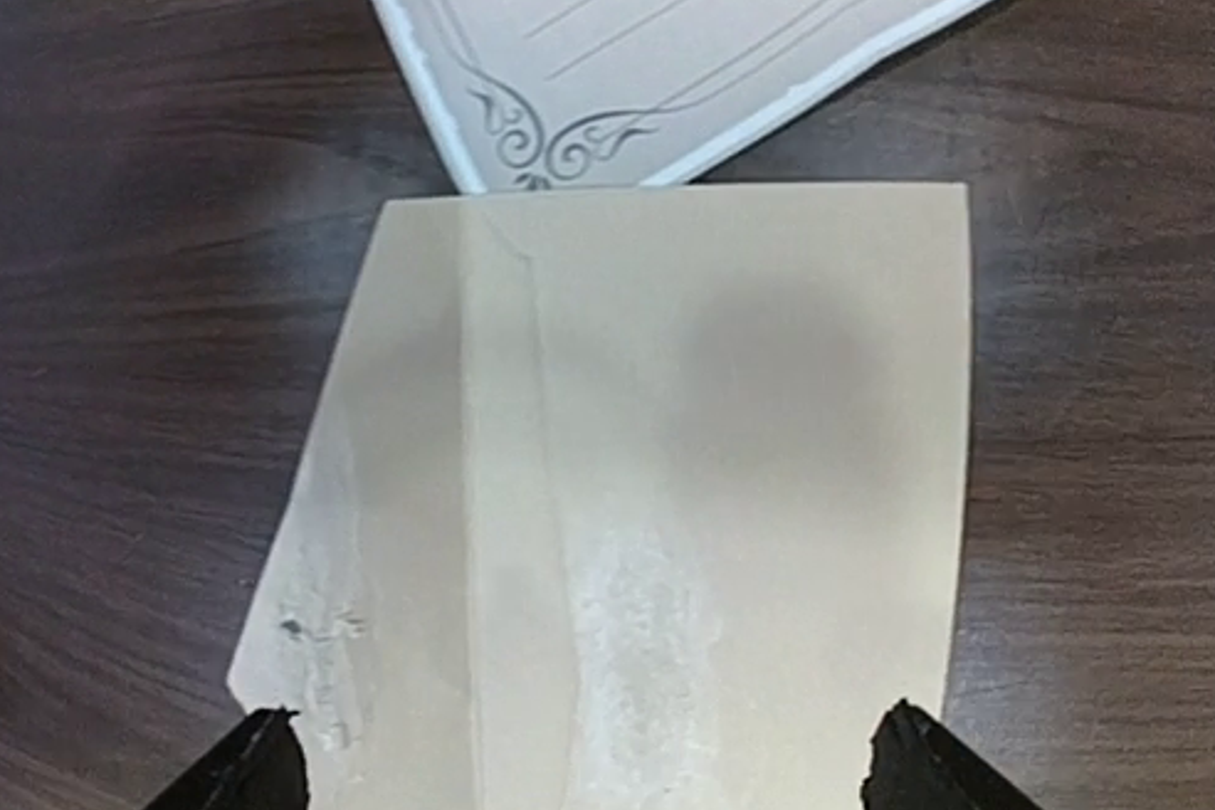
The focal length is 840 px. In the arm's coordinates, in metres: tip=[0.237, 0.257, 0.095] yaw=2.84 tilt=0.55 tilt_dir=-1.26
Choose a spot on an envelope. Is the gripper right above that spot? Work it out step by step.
Envelope: at (682, 546)
Spot straight below the gripper: (716, 579)
Offset right in the picture ≈ -0.007 m
Offset up in the picture ≈ 0.007 m
Picture right, in the arm's axes = (cos(yaw), sin(yaw)) = (cos(2.84), sin(2.84)) = (-0.955, 0.297)
Picture up, in the arm's axes = (-sin(yaw), cos(yaw)) = (-0.297, -0.955)
Move = offset right · picture right + offset up · picture up = -0.007 · (-0.955, 0.297) + 0.007 · (-0.297, -0.955) = (0.005, -0.009) m
New position = tip + move = (0.237, 0.257) + (0.005, -0.009) = (0.242, 0.248) m
Length of the move = √(0.005² + (-0.009)²) = 0.010 m
Lined up (within 0.02 m)? 0.010 < 0.02, so yes
